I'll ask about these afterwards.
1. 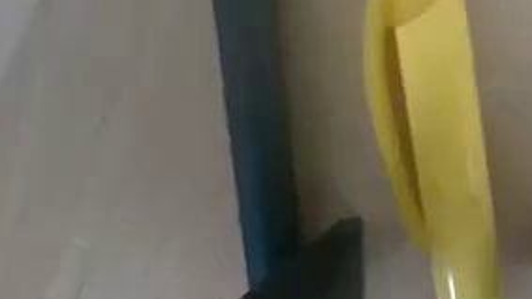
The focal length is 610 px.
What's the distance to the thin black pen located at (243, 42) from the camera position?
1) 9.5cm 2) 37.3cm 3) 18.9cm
1
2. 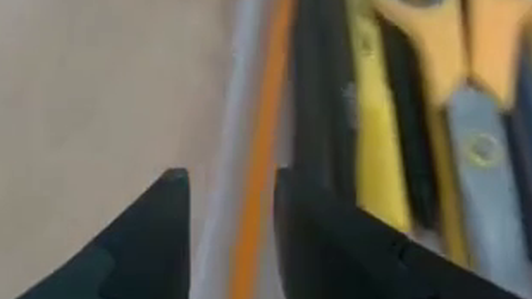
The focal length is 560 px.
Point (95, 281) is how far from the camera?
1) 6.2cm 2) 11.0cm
1
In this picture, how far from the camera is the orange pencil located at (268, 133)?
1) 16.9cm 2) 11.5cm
1
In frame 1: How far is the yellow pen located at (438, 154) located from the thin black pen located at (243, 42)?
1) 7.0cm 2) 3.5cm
2
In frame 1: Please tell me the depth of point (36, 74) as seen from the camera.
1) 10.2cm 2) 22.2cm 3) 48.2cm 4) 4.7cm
1
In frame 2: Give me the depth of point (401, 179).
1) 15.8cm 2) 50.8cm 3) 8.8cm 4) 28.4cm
1
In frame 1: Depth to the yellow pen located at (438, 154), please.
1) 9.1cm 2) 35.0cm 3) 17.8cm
1
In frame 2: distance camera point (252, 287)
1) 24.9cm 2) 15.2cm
2
